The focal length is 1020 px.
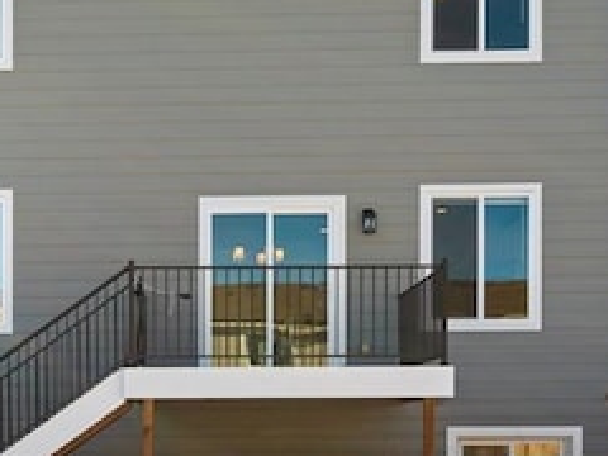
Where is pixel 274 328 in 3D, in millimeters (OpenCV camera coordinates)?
(-313, 1022, 10476)

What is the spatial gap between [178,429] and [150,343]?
3.11 ft

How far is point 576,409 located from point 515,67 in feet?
11.8

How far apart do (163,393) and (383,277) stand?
2.98m

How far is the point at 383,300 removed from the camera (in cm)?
1071

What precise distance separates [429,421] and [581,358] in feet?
7.96

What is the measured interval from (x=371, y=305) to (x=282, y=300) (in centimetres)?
91

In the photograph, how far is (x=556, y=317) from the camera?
10958mm

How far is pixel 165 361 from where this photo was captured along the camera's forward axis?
10411mm

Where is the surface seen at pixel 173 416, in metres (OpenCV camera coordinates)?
(-1.36, 1.96, 10.48)

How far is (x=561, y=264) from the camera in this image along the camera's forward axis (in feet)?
36.1

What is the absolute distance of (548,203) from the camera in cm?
1103

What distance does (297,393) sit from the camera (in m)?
8.92

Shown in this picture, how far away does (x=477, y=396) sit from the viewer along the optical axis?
10843 millimetres

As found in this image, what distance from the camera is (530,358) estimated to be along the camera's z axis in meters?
10.9

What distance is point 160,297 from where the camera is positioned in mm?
10465

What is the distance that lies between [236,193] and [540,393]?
3.74 metres

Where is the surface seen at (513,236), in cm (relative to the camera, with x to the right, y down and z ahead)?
(214, 9, 1102)
